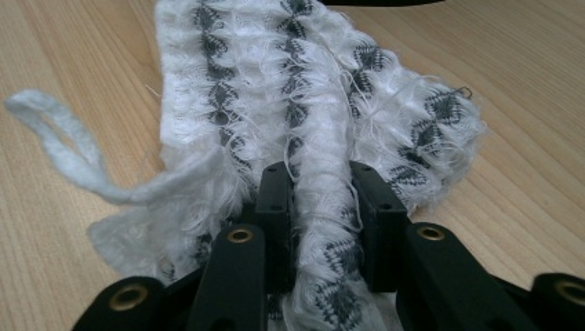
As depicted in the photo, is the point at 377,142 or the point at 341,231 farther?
the point at 377,142

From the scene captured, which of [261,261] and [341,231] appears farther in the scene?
[341,231]

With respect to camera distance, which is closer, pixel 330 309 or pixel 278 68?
pixel 330 309

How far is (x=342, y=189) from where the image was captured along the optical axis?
89mm

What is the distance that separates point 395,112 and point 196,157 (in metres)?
0.071

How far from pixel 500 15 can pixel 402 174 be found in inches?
6.11

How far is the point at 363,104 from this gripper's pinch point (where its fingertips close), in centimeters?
3.7

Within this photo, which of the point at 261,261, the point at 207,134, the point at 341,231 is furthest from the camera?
the point at 207,134

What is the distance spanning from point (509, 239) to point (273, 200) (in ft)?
0.322

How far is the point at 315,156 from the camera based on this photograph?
95 millimetres

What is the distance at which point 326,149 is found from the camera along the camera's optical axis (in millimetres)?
95

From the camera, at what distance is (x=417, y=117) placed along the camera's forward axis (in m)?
0.102

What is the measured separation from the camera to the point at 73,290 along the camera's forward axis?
97 millimetres

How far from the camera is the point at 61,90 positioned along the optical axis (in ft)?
0.440

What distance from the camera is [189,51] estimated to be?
0.417 ft

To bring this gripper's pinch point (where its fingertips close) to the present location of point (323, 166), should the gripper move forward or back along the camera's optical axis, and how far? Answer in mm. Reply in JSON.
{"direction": "back", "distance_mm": 20}

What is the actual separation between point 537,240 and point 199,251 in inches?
4.94

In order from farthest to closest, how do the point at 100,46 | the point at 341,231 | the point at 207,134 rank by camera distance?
the point at 100,46 > the point at 207,134 > the point at 341,231

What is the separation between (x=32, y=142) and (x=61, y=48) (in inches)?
2.68

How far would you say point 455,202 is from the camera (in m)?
0.115

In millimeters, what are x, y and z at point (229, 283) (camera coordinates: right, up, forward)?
(-11, -21, 55)

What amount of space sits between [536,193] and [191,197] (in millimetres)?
138

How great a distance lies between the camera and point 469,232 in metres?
0.115

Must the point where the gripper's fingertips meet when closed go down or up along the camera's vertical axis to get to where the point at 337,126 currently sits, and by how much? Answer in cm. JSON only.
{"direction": "up", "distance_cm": 2.2}

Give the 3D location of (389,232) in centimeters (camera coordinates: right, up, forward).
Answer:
(2.4, -1.6, 7.3)

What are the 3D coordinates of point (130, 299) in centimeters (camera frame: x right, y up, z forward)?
(-3.0, -2.5, 5.5)

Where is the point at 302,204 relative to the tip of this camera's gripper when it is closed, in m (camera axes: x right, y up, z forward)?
(-0.006, -0.003, -0.024)
